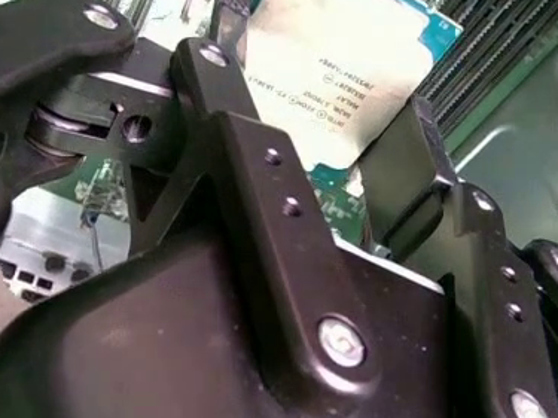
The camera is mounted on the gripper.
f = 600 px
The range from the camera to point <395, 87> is 0.137 m.
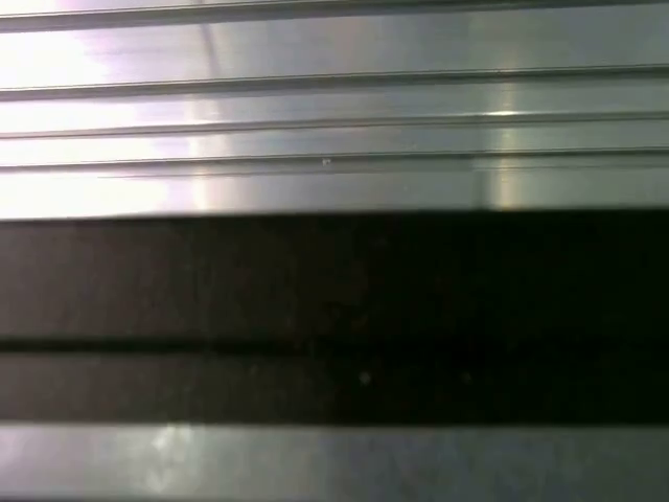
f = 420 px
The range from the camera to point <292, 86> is 0.207 m.
